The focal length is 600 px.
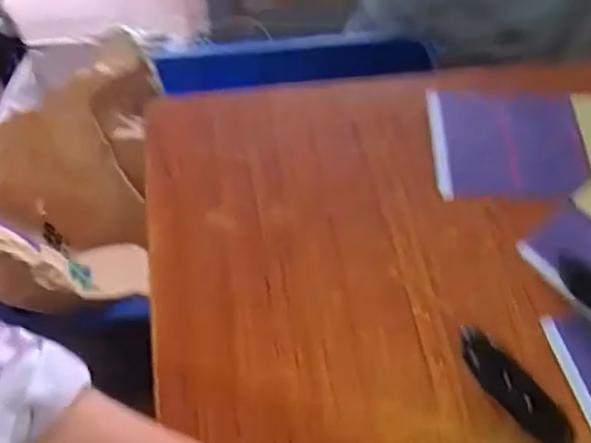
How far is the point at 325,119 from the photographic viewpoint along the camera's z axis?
422mm

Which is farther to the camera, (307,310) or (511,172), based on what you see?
(511,172)

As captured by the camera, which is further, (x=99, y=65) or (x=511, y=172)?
(x=99, y=65)

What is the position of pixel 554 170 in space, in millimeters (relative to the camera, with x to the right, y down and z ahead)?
(190, -38, 431)

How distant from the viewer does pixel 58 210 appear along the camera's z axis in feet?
2.478

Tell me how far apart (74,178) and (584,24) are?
2.533ft

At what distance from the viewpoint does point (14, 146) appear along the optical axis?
0.693 meters

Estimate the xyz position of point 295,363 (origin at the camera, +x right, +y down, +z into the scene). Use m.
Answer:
(0.000, 0.082, 0.347)

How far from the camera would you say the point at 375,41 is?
888 millimetres

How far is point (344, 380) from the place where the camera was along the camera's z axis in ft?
1.131

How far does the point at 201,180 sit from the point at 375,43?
1.831 feet

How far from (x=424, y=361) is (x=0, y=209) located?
1.836 ft

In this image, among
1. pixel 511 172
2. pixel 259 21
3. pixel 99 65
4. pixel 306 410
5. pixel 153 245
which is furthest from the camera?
pixel 259 21

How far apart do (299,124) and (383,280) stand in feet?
0.417

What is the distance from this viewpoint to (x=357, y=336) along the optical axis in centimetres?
35.6

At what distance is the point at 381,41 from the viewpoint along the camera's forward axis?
2.911 feet

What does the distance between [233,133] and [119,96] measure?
32.9cm

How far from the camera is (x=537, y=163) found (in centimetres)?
43.2

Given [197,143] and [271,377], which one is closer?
[271,377]

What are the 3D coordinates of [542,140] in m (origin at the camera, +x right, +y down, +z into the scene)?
(0.179, -0.059, 0.426)

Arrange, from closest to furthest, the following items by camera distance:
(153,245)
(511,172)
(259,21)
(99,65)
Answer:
(153,245) → (511,172) → (99,65) → (259,21)

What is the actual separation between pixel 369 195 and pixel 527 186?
4.98 inches

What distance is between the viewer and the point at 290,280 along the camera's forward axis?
361 mm
